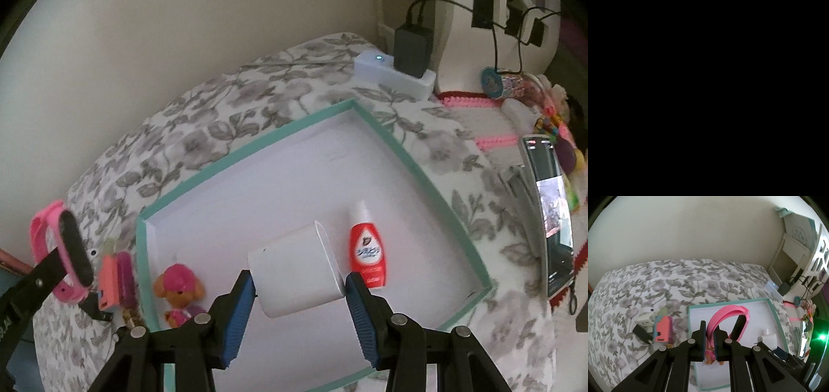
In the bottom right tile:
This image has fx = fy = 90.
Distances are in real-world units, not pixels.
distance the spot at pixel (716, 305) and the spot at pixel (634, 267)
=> The distance is about 20.6 inches.
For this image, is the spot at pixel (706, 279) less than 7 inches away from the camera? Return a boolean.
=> False
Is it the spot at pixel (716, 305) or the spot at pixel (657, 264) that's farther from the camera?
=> The spot at pixel (657, 264) is more distant.
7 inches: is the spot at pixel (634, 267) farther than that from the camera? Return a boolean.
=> True
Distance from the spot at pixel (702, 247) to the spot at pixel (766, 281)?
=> Looks like 14.6 inches.
